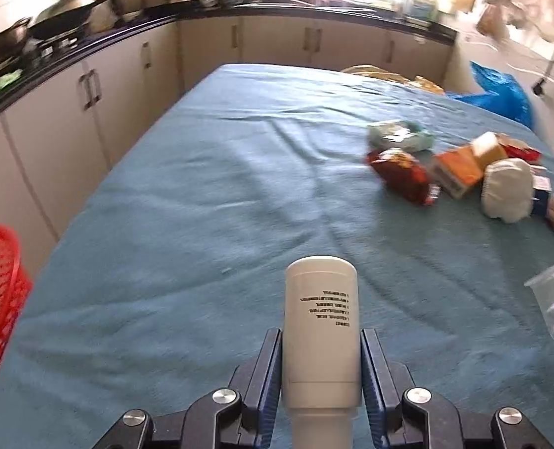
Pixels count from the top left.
Please report the distance between the lens and point 370,59. In millimeters, please.
Approx. 1343 mm.
Please report the distance between the lens and point 208,247. In millimeters, please.
Approx. 213 mm.
Please report the distance between the lens and point 81,267. In millimeters, please.
Approx. 196 mm.
Please report the distance between the lens and point 423,311. In millimeters, please.
Approx. 177 mm.
Please report the distance between the lens and point 290,0. In millimeters, please.
Approx. 1567 mm.
